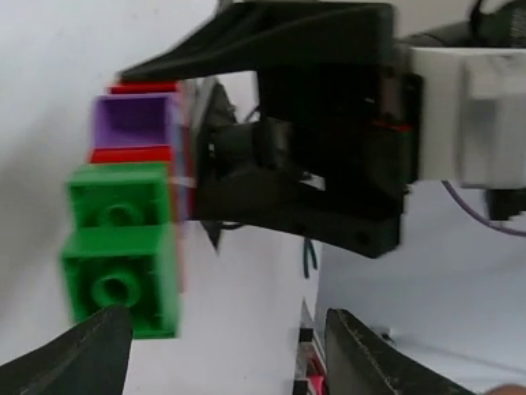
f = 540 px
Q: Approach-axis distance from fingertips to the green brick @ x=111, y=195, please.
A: 5.2 cm from the fingertips.
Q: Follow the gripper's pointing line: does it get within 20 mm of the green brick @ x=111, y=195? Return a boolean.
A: False
